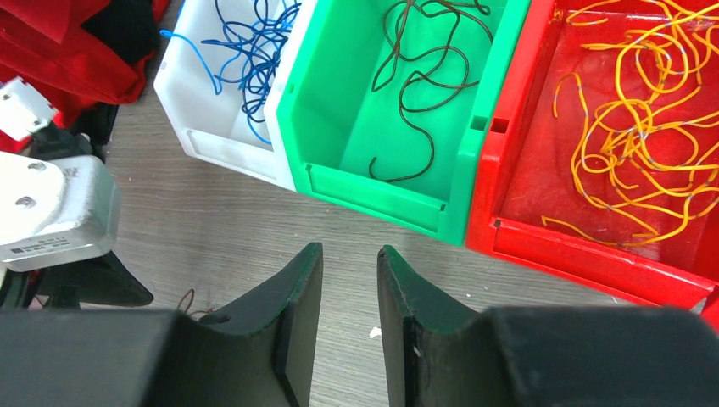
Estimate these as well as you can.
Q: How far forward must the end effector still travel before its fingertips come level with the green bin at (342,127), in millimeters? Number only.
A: 137
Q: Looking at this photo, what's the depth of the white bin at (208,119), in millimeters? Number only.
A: 310
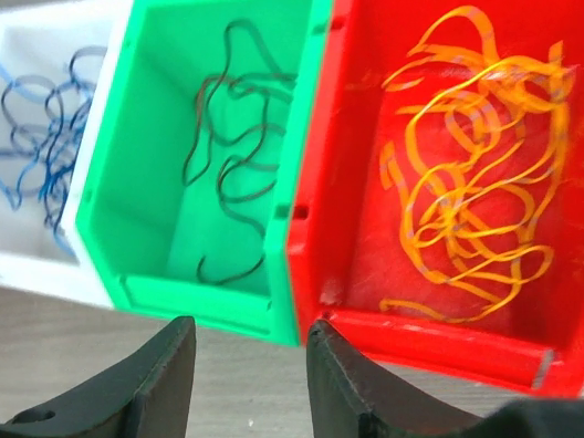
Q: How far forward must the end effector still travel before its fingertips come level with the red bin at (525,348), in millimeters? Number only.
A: 16
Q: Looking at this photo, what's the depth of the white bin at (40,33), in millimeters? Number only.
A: 314
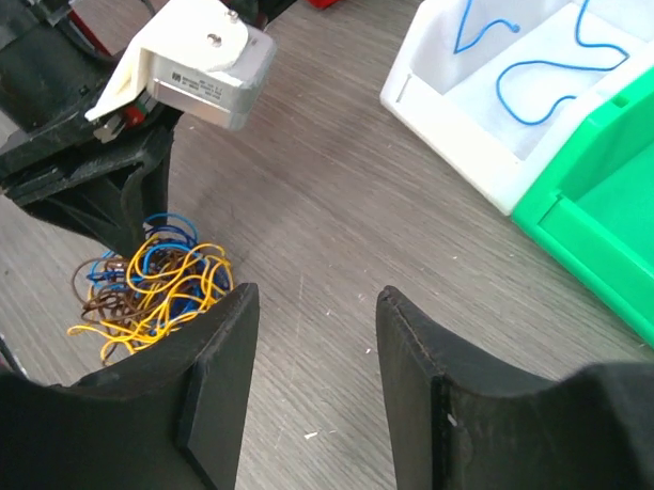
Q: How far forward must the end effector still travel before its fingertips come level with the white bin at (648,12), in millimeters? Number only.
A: 222
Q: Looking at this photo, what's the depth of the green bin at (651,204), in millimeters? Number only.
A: 269
